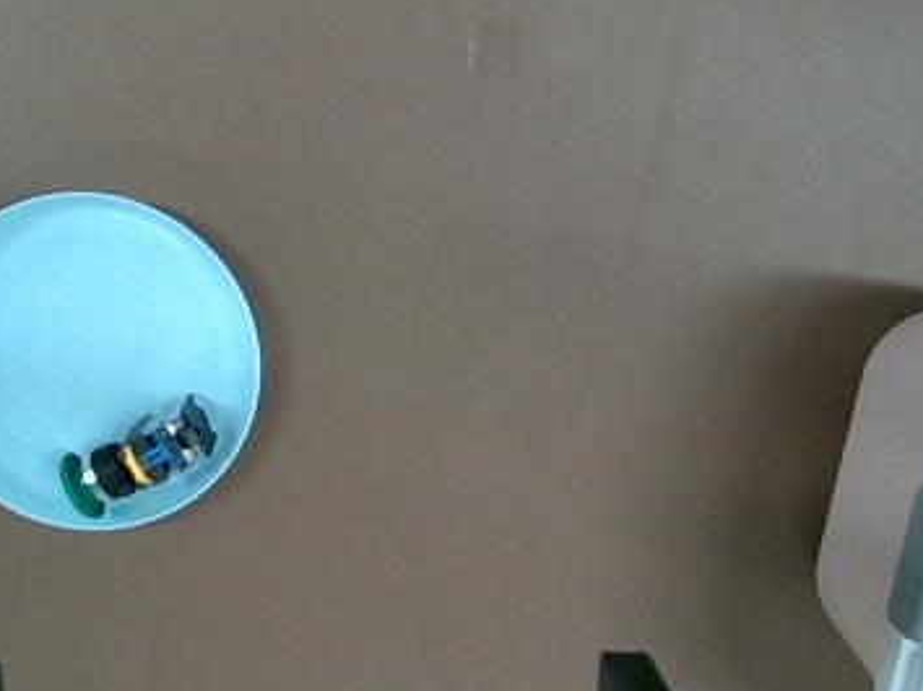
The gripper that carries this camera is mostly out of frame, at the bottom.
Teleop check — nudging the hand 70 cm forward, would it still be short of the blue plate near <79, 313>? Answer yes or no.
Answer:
no
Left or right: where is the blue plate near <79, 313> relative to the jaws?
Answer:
left
